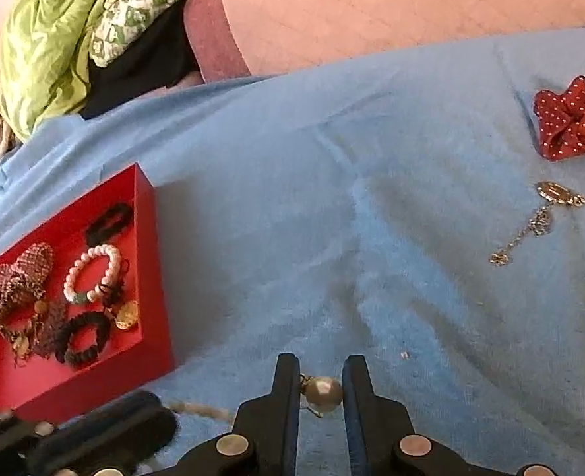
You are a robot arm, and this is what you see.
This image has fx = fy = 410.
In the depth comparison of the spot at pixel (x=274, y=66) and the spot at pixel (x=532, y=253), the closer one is the spot at pixel (x=532, y=253).
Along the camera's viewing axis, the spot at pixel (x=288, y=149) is 14.4 inches out.
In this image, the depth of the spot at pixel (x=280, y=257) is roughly 10.7 inches.
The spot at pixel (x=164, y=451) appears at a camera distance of 7.8 inches.
